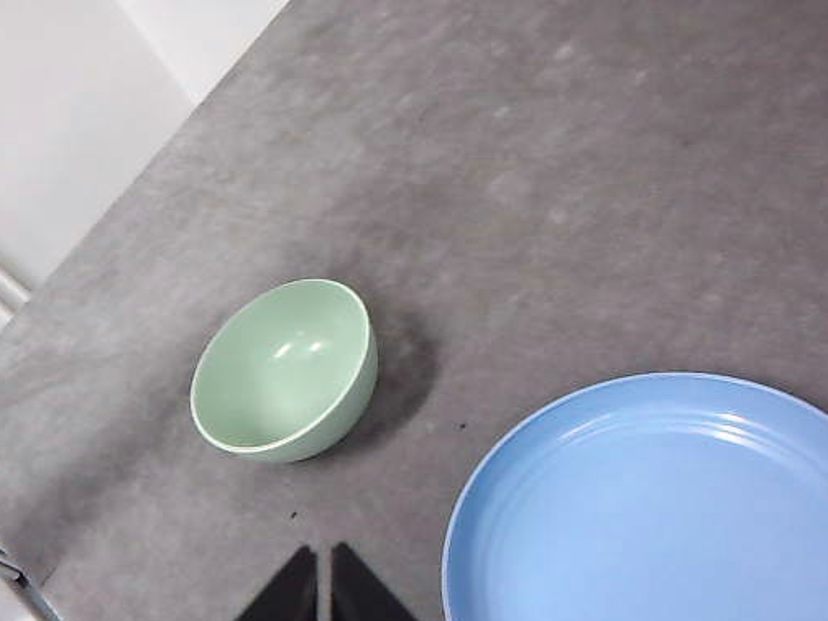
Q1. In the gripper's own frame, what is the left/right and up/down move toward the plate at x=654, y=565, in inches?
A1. The gripper should go 6.2in to the right and 5.2in down.

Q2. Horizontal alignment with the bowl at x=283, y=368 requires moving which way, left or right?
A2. The bowl at x=283, y=368? left.

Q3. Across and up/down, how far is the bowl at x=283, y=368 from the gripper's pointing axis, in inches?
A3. Aligning the claw with the bowl at x=283, y=368 in the tool frame takes 1.1in to the left and 4.5in down.

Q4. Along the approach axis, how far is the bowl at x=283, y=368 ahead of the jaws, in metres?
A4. 0.424m.

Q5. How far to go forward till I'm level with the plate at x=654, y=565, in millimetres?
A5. The plate at x=654, y=565: 196mm.

